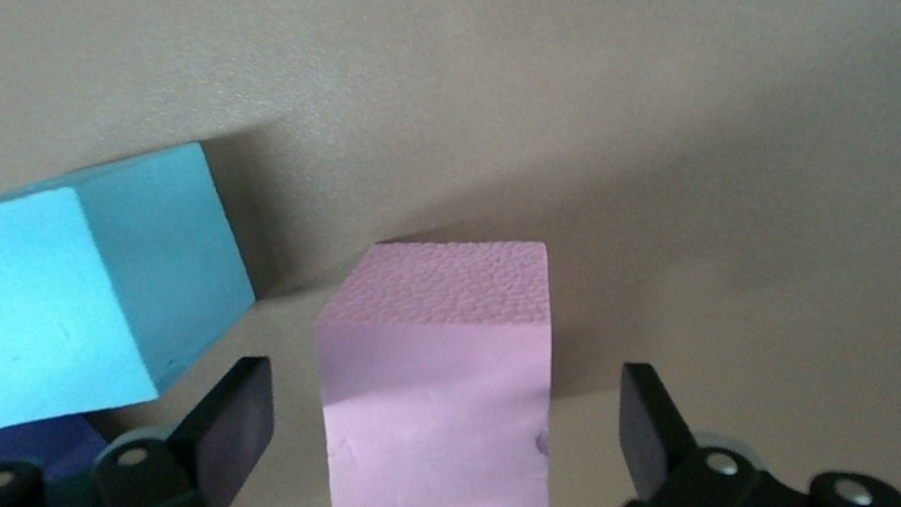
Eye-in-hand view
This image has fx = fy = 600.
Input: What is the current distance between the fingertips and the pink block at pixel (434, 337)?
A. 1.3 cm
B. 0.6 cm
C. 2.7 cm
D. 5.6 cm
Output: C
